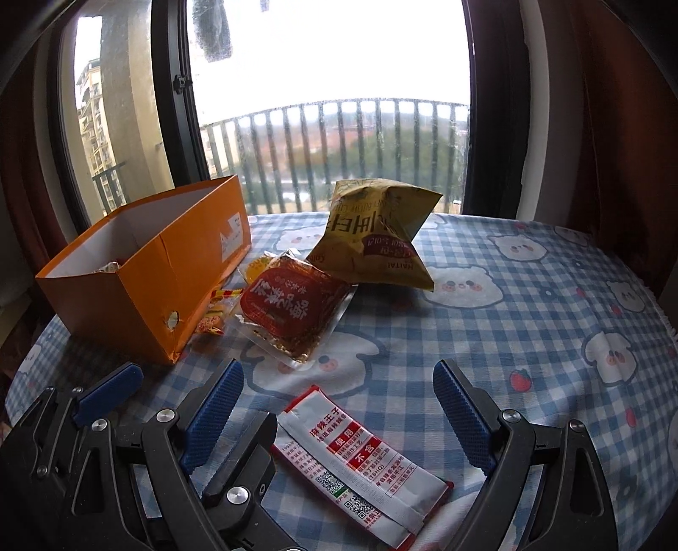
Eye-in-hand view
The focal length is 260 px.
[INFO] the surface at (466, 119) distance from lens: 471mm
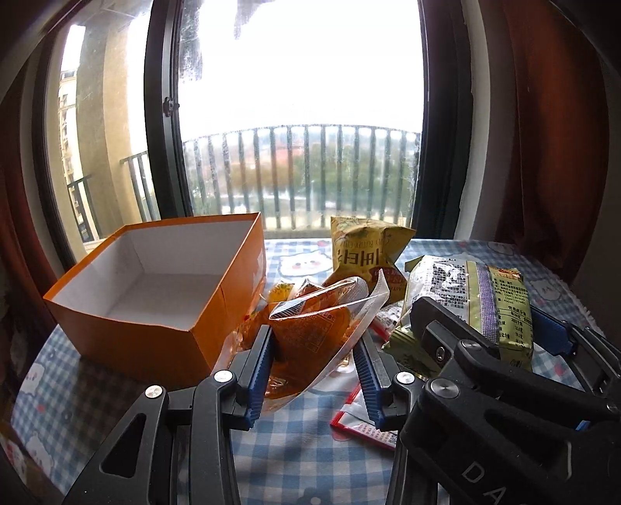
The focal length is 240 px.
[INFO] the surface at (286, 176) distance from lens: 637mm
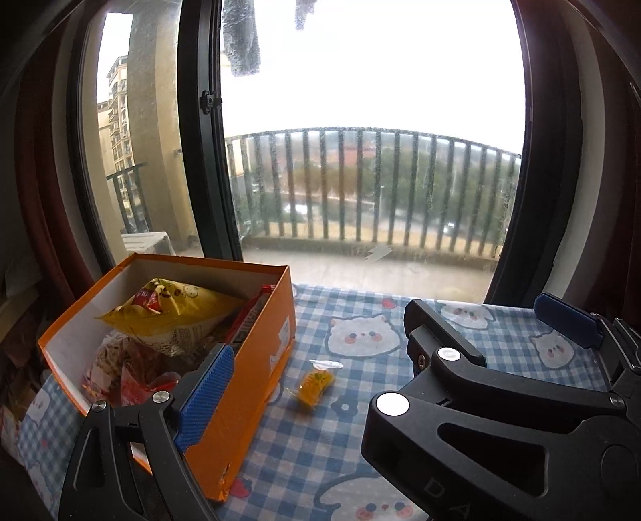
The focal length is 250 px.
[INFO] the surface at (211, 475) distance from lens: 123mm
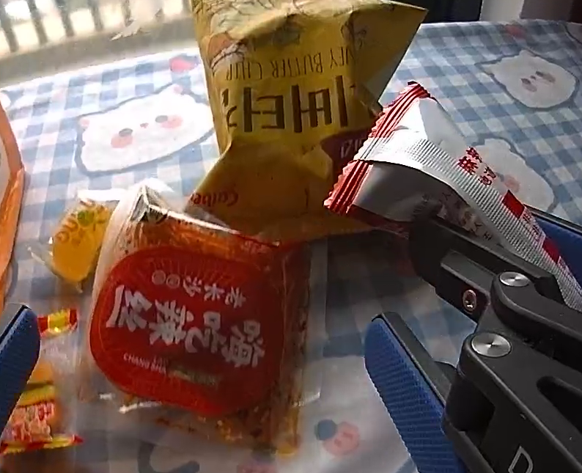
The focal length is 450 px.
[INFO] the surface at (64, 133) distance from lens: 293mm
